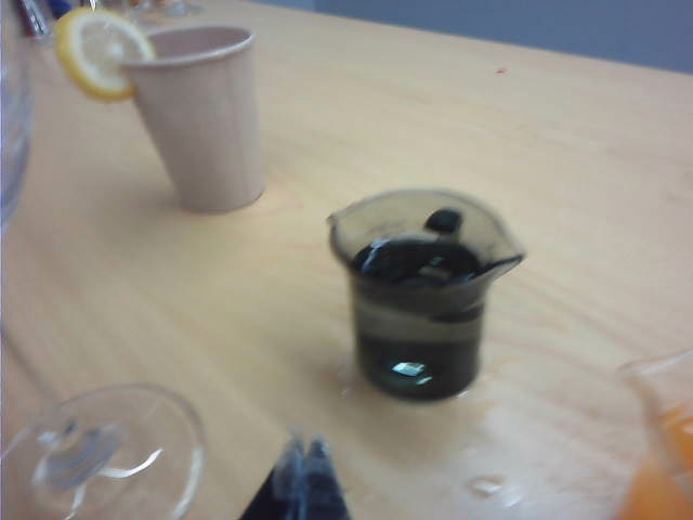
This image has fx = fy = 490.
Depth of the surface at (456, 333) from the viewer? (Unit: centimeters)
16.8 centimeters

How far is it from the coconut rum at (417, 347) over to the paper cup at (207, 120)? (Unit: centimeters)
16.8 centimeters

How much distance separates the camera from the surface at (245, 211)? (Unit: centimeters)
29.9 centimeters

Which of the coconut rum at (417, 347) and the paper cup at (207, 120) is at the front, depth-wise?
the coconut rum

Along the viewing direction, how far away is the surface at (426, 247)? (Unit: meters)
0.187 meters

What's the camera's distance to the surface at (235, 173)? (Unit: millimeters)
286 millimeters

